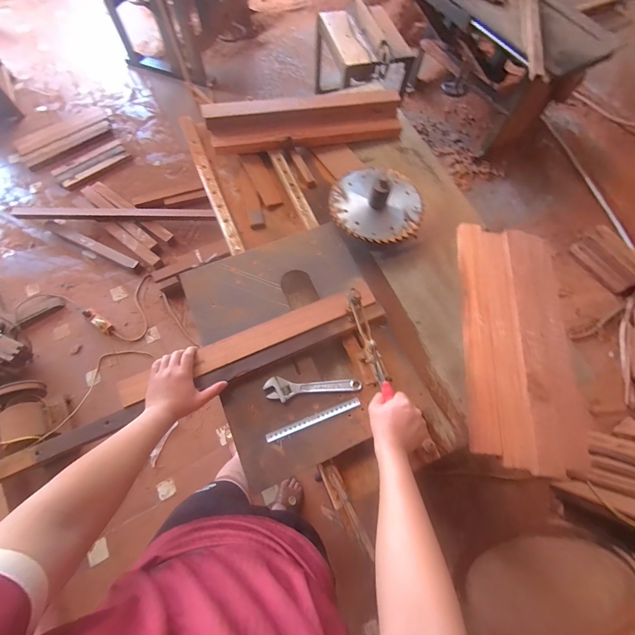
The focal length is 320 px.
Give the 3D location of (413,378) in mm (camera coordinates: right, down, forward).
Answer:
(206, 132, 682)

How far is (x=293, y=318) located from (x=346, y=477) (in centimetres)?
35.1

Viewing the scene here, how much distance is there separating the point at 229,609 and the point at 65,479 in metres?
0.252

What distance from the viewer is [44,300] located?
1.686 metres

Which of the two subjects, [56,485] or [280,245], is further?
[280,245]

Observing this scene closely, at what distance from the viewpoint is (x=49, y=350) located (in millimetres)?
1555

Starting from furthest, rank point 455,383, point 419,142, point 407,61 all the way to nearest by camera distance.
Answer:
point 407,61, point 419,142, point 455,383

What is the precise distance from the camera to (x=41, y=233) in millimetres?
1797

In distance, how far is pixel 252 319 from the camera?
718 millimetres

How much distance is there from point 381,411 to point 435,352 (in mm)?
295

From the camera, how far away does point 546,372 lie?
2.293 feet

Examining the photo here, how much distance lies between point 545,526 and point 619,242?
1.549 metres

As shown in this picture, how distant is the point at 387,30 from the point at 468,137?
84.6 centimetres

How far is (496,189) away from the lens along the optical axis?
220.5 centimetres

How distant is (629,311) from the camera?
5.735 feet

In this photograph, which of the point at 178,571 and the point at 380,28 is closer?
the point at 178,571

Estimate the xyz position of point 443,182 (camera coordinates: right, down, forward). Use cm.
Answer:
(37.9, -40.5, 95.4)

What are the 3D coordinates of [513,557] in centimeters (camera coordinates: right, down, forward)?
(71.8, 87.6, 116.1)

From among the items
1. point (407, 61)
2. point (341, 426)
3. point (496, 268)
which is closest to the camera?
point (341, 426)

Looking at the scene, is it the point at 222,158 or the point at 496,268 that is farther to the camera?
the point at 222,158

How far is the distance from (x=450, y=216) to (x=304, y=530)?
2.855 ft

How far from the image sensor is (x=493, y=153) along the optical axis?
2.168 metres

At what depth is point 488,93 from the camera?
2.016m
